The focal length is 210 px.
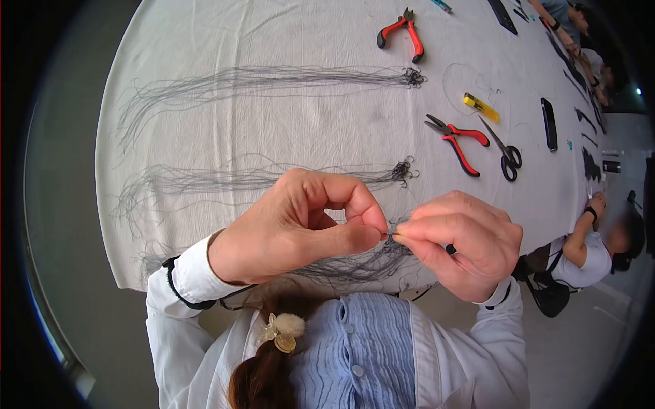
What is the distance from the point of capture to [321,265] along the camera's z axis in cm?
26.2

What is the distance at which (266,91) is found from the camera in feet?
0.716

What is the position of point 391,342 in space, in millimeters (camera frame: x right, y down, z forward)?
(48, 131, 167)

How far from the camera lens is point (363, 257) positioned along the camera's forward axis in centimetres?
26.8

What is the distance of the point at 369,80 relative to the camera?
0.234 meters

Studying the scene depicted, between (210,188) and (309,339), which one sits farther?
(210,188)

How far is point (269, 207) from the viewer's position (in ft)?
0.392

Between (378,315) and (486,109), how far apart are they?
0.351m

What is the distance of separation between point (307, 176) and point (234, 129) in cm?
16.1

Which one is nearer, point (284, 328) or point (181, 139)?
point (284, 328)

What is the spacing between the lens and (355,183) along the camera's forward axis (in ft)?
0.450

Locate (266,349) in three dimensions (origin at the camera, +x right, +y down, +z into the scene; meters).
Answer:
(-0.063, 0.120, 0.138)

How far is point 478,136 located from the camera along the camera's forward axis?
25.8cm

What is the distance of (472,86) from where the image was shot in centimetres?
25.7

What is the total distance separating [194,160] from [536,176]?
2.112ft

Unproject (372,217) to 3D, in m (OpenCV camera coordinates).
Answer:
(0.020, 0.007, 0.136)

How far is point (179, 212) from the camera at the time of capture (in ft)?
0.730

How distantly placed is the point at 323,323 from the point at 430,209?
165mm

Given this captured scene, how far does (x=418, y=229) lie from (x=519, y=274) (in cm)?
114.4

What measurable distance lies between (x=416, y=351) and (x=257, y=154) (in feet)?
0.899

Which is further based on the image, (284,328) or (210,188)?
(210,188)
